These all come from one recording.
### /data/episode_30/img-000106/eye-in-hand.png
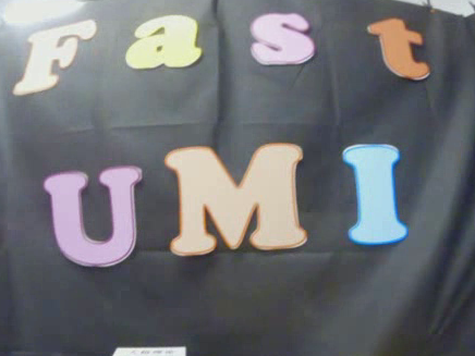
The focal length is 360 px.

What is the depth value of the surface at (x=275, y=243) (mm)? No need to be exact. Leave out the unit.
938
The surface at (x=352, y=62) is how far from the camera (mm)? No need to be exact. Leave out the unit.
1044
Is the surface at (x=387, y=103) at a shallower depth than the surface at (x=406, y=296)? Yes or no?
No.
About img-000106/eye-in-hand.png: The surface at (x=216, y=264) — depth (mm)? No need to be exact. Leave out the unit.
936
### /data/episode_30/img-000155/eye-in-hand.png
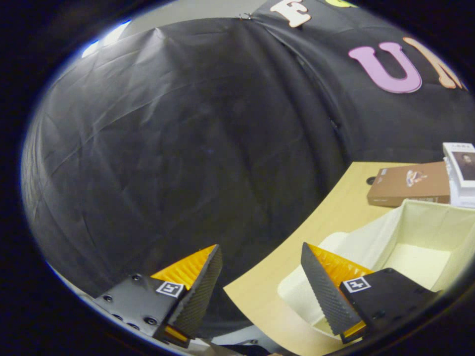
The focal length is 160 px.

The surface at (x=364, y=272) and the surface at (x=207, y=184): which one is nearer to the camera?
surface at (x=364, y=272)
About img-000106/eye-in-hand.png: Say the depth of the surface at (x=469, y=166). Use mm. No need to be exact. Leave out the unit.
928
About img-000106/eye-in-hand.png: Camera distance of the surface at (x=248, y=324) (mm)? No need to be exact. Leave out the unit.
897
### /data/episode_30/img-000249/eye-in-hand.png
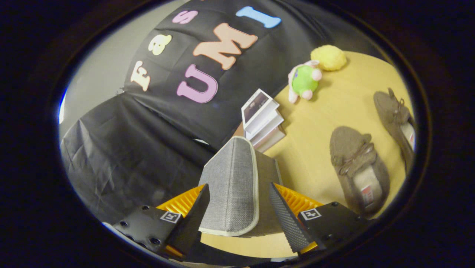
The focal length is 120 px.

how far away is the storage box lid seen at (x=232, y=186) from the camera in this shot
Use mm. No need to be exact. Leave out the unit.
203
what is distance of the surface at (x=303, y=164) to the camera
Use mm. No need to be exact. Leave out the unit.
304
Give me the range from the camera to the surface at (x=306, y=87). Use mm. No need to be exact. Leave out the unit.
359
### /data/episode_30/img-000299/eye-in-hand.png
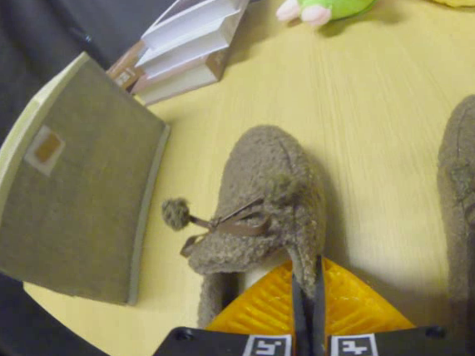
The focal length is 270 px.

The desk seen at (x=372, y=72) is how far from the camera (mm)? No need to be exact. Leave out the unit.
255
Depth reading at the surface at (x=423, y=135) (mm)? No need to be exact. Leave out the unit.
195
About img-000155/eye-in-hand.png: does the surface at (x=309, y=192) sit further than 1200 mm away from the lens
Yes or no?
No.
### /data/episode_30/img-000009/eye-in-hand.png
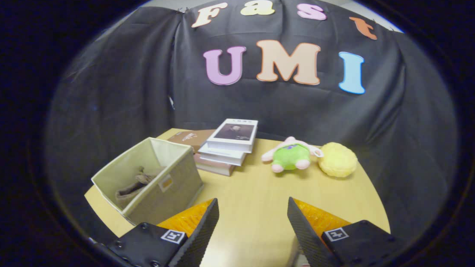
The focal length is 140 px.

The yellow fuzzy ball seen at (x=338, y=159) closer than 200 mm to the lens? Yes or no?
No.
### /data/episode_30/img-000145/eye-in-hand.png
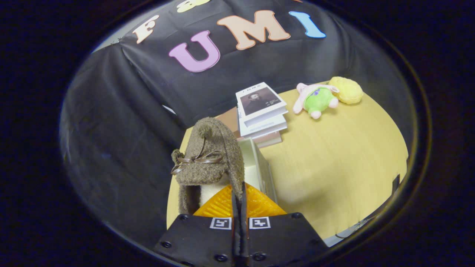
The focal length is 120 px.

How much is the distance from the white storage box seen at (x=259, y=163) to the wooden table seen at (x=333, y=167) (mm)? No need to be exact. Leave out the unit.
257
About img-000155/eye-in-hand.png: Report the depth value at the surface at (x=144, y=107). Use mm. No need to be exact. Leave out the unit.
400
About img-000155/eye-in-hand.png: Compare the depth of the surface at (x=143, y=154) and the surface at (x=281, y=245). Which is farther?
surface at (x=281, y=245)
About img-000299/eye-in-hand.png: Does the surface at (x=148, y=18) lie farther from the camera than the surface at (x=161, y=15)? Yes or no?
Yes.
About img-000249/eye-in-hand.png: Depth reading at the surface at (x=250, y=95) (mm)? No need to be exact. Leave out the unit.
834
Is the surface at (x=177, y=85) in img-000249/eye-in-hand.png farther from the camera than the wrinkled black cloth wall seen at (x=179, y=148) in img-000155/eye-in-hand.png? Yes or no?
Yes.
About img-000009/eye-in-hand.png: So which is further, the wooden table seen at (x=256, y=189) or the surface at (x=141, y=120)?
surface at (x=141, y=120)
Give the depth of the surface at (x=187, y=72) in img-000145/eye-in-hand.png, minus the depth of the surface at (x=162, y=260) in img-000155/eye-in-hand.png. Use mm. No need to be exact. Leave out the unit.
221
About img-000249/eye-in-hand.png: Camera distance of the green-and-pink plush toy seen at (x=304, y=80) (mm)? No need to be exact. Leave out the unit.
347
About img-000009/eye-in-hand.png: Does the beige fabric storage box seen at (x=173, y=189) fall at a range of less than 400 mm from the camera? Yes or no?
Yes.
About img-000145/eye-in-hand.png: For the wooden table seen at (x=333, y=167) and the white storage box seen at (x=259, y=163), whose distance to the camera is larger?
wooden table
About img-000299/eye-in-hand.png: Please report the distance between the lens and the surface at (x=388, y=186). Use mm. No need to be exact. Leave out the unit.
197
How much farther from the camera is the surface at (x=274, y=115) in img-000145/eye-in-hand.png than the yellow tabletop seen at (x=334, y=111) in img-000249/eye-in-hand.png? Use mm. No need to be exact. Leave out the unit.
129
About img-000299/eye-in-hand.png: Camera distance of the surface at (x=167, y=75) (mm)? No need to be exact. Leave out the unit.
388
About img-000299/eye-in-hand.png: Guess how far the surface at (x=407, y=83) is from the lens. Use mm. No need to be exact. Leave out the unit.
225
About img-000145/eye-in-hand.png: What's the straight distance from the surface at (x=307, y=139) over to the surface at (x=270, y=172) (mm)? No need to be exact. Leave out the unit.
188
